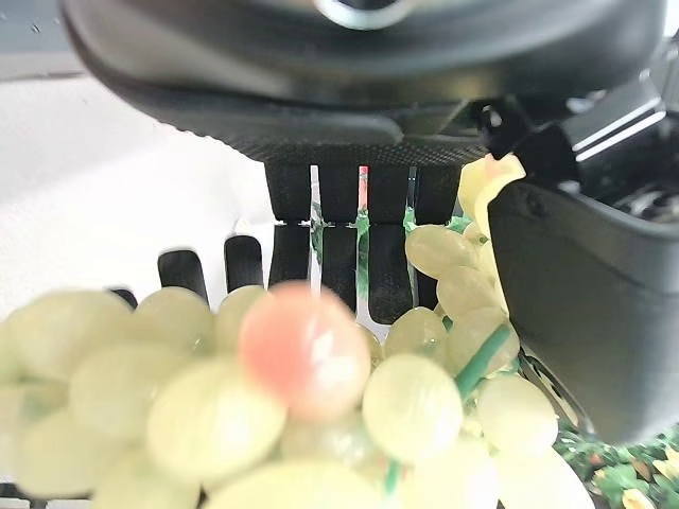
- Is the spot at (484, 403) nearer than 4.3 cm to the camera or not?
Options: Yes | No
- No
